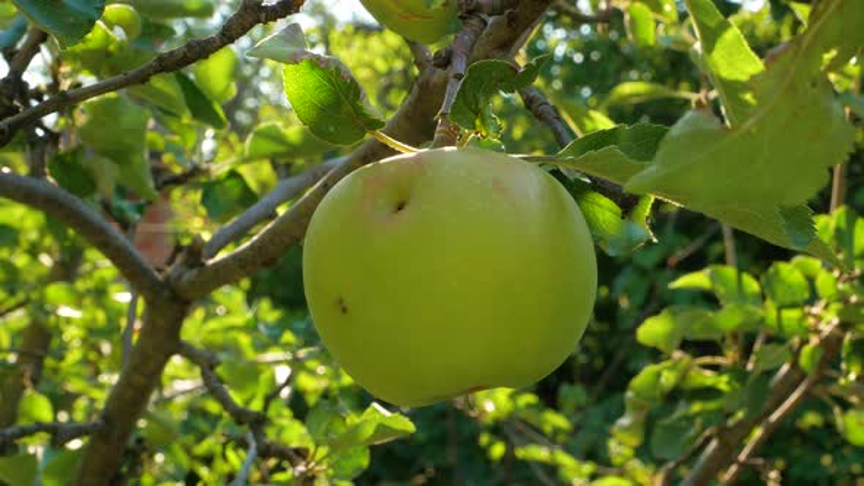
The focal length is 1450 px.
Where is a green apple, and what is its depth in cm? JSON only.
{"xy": [447, 274], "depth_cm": 35.5}
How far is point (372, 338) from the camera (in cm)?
36.5
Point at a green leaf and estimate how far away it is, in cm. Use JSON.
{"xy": [319, 88], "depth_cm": 40.2}
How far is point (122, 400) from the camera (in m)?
0.597
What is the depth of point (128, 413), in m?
0.601
